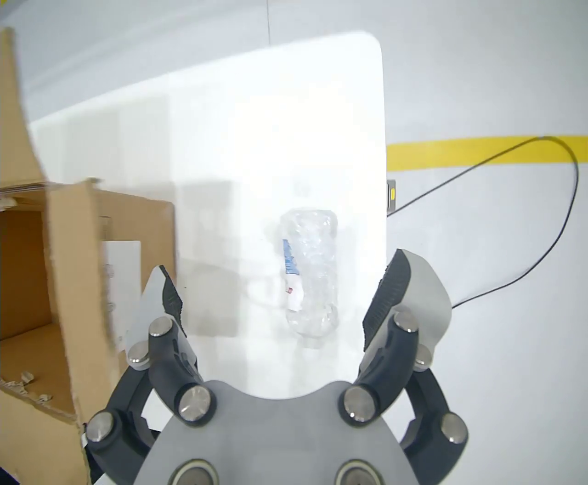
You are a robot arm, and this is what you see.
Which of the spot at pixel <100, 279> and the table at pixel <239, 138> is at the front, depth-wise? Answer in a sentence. The spot at pixel <100, 279> and the table at pixel <239, 138> differ in depth, and the closer of them is the spot at pixel <100, 279>.
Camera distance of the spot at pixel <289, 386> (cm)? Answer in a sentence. The z-distance from the camera to the spot at pixel <289, 386> is 31.6 cm.
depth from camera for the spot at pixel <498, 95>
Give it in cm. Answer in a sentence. The z-distance from the camera to the spot at pixel <498, 95> is 73.6 cm.
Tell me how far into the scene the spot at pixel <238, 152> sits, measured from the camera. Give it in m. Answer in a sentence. The camera sees the spot at pixel <238, 152> at a depth of 0.297 m.
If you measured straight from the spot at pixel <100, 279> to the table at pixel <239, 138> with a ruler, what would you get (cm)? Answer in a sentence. Taking depth into account, the spot at pixel <100, 279> and the table at pixel <239, 138> are 22.3 cm apart.
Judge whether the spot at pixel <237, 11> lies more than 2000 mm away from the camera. no
